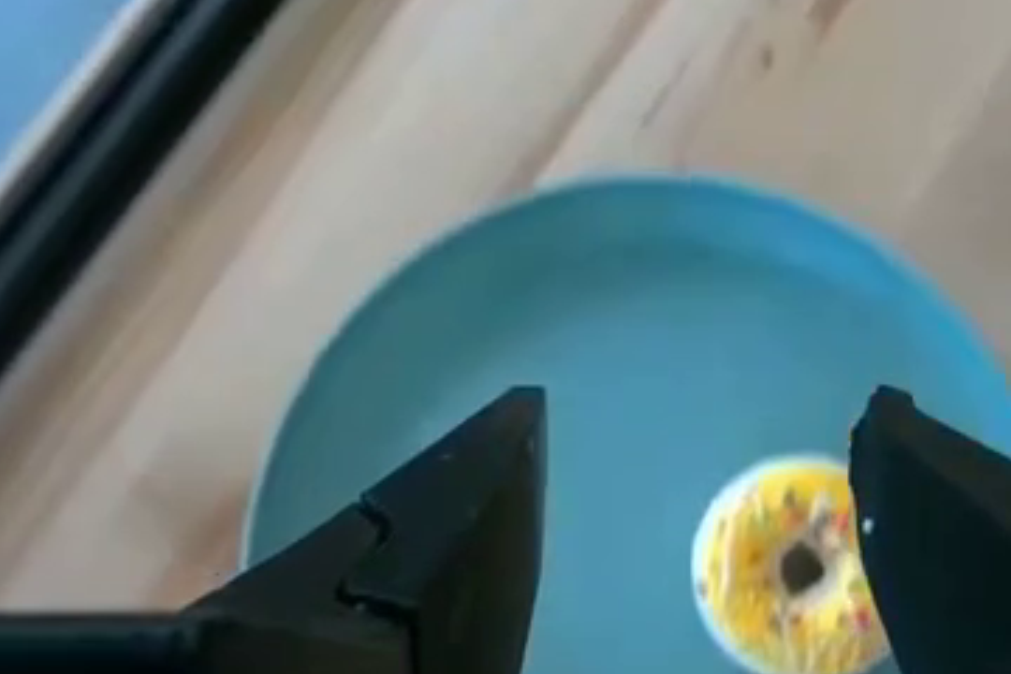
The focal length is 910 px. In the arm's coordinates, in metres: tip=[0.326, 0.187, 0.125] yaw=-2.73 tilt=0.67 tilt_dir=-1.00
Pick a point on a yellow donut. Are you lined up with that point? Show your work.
Yellow donut: pixel (793, 568)
Spot straight below the gripper: (731, 502)
Gap right in the image ~ 0.013 m
Gap up in the image ~ -0.015 m
Image right, in the arm's axes = (cos(yaw), sin(yaw)) = (cos(-2.73), sin(-2.73)) = (-0.916, -0.400)
Image up, in the arm's axes = (-sin(yaw), cos(yaw)) = (0.400, -0.916)
Move = gap right * image right + gap up * image up = 0.013 * (-0.916, -0.400) + (-0.015) * (0.400, -0.916) = (-0.018, 0.009) m
Target = tip + move = (0.326, 0.187) + (-0.018, 0.009) = (0.308, 0.196) m
Length of the move = sqrt((-0.018)**2 + 0.009**2) = 0.02012 m
Lined up (within 0.02 m)? 0.02012 >= 0.02, so no
